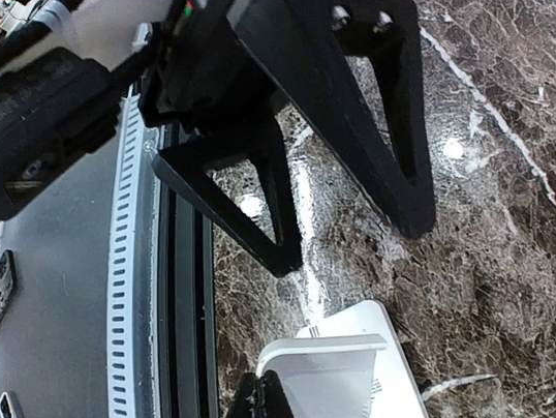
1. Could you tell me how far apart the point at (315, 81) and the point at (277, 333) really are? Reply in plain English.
My estimate is 18.2 cm.
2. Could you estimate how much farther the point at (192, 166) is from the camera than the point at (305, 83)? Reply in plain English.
Depth difference is 6.6 cm.
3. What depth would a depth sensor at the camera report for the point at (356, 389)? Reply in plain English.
That's 9.5 cm.
